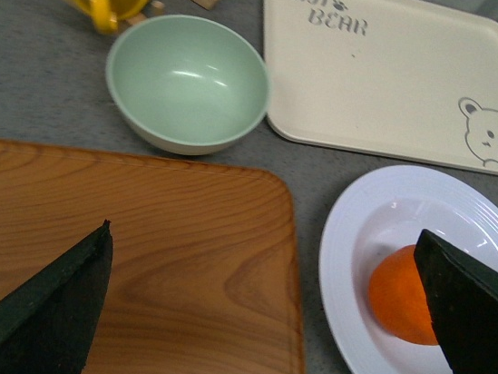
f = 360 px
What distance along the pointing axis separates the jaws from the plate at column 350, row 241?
About 5.8 inches

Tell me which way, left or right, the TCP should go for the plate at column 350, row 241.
Right

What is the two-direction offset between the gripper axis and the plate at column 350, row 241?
Right: 3.5 inches; down: 5.0 inches

